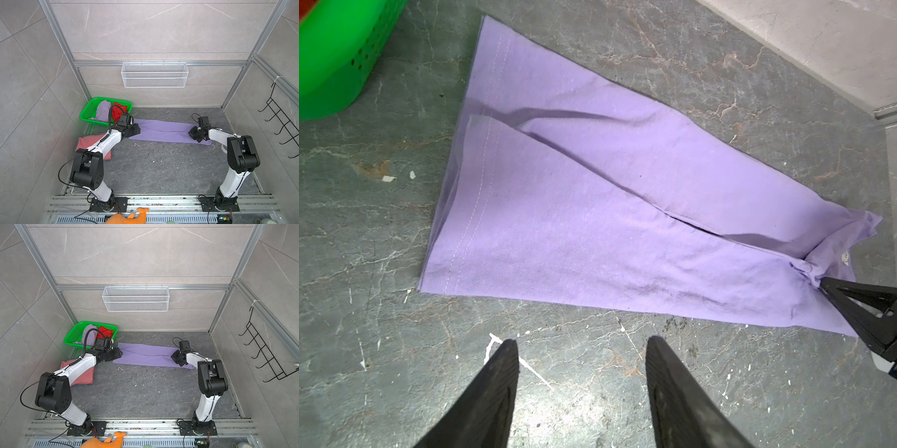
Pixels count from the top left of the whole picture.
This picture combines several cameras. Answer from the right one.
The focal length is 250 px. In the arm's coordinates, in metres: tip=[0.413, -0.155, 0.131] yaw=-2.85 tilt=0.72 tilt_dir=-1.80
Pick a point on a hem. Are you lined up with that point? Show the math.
Hem: at (465, 216)
Spot straight below the gripper: (521, 304)
Error right in the picture ~ -0.045 m
Error up in the picture ~ 0.064 m
Picture right, in the arm's axes = (cos(yaw), sin(yaw)) = (cos(-2.85), sin(-2.85)) = (-0.958, -0.287)
Picture up, in the arm's axes = (-sin(yaw), cos(yaw)) = (0.287, -0.958)
Move = error right * picture right + error up * picture up = -0.045 * (-0.958, -0.287) + 0.064 * (0.287, -0.958) = (0.061, -0.048) m
Target = tip + move = (0.413, -0.155) + (0.061, -0.048) = (0.474, -0.203) m
Length of the move = sqrt(0.061**2 + (-0.048)**2) = 0.078 m
Lined up (within 0.02 m)? 0.078 >= 0.02, so no
